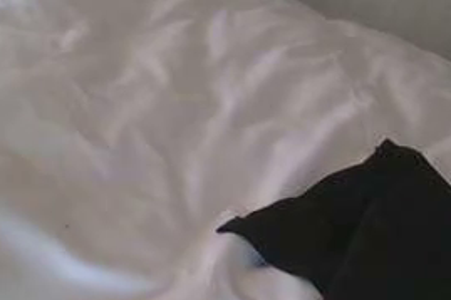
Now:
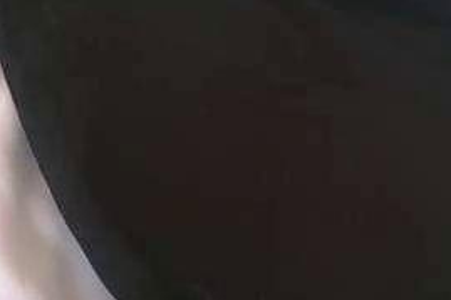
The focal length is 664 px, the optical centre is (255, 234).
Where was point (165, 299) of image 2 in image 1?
out of view
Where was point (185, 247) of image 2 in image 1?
out of view
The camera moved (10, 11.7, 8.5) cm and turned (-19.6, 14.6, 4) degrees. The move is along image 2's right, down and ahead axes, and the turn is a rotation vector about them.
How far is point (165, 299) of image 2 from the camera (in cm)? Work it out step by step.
Same point in image 1: out of view, so can't triangulate
Estimated depth ≈ 21.5 cm
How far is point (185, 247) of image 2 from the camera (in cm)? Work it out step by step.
Same point in image 1: out of view, so can't triangulate
Estimated depth ≈ 24.1 cm
